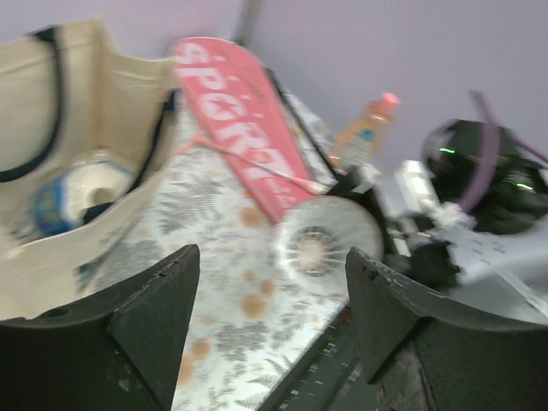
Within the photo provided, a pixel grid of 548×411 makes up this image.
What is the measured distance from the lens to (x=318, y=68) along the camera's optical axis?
87.9 centimetres

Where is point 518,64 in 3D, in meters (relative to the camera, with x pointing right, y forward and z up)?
(0.447, 0.607, 0.265)

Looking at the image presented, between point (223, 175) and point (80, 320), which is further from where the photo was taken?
point (223, 175)

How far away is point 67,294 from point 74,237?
129mm

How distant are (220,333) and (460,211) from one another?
386 mm

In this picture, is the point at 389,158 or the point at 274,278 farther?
the point at 389,158

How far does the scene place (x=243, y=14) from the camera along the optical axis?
937 millimetres

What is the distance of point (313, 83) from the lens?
2.992 ft

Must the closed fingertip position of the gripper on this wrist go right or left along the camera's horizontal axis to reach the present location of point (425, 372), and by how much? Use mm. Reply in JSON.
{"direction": "right", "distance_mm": 33}

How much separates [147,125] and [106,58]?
0.100 meters

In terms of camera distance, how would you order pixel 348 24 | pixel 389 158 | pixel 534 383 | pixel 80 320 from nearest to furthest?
pixel 534 383 → pixel 80 320 → pixel 348 24 → pixel 389 158

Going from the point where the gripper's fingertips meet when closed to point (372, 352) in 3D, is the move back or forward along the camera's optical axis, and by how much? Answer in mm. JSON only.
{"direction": "back", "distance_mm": 43}

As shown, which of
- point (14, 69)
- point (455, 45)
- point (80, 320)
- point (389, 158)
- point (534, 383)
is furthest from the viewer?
point (389, 158)

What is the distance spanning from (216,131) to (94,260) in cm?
41.1

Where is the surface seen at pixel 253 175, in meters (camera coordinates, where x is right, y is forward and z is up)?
(-0.044, 0.683, 0.069)

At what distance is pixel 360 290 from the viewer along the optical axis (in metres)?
0.120

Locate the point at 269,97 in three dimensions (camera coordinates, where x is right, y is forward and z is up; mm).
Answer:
(-15, 835, 279)

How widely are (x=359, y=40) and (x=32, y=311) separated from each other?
31.41 inches

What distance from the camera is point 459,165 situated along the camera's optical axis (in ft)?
1.016

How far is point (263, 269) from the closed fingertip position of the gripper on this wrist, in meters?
0.452

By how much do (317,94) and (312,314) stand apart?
60.8 cm

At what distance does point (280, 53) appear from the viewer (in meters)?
0.934

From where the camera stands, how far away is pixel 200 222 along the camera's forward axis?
0.603 meters

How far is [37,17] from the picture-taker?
56.7 centimetres

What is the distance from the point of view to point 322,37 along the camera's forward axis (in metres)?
0.831

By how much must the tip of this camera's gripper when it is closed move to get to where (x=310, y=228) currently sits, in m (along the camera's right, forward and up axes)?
(0.026, 0.083, 0.006)

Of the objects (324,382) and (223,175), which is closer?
(324,382)
